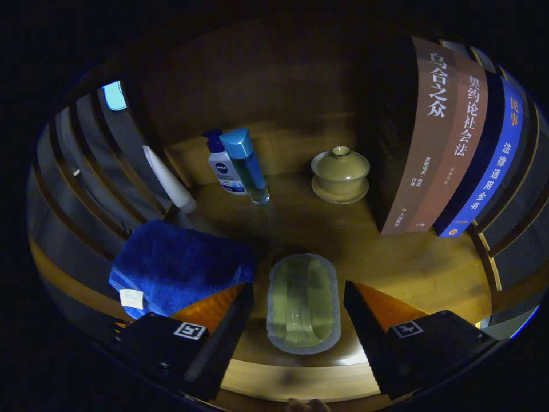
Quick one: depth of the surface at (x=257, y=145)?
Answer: 298 mm
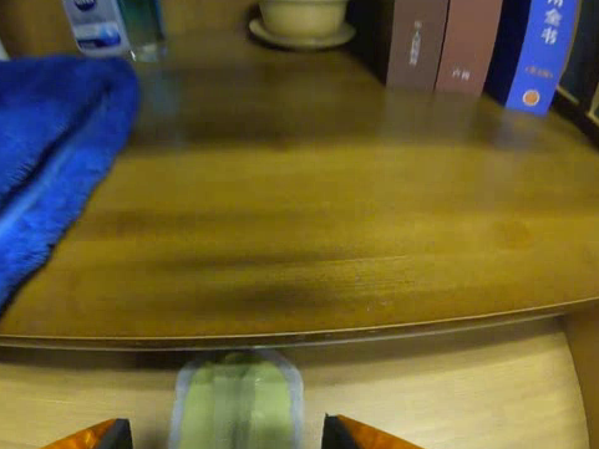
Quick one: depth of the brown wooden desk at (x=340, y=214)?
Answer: 169 mm
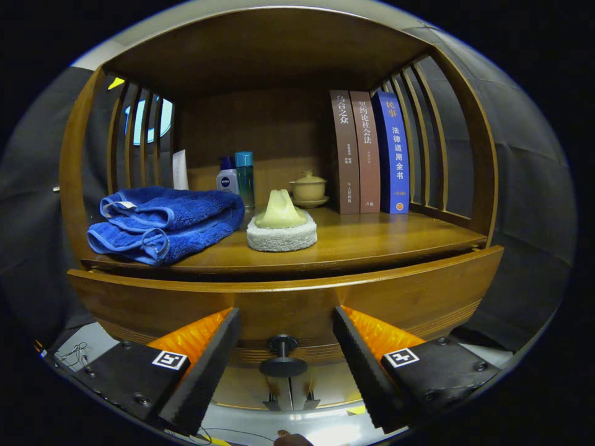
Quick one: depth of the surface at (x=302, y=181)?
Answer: 389 mm
